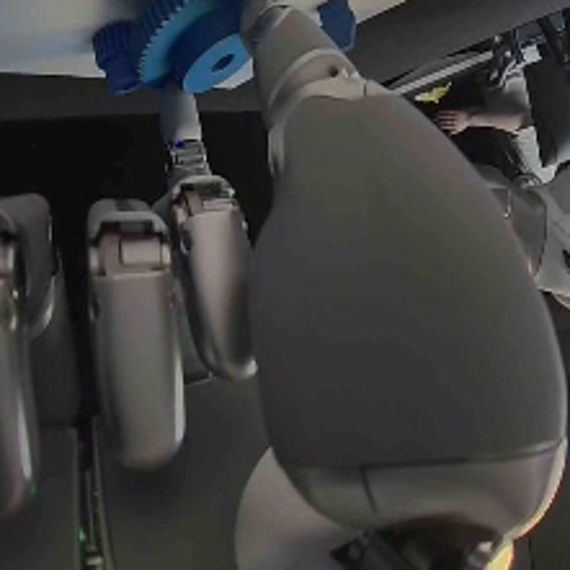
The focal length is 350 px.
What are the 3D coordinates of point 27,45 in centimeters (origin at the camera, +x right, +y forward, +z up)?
(-10.1, 9.6, 6.8)

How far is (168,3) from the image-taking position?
0.310ft

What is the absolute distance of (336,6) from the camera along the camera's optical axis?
163 mm

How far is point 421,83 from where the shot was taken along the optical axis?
1.40 m

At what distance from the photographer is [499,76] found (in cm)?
116.8

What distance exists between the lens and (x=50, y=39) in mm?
101

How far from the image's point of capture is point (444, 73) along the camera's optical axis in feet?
4.38

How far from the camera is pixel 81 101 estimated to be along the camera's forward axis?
188 millimetres

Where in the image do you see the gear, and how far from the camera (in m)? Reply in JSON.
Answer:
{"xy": [186, 32], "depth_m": 0.108}

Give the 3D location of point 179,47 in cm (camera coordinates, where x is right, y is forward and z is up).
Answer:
(-4.0, 11.2, 6.9)

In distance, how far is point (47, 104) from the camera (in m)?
0.17
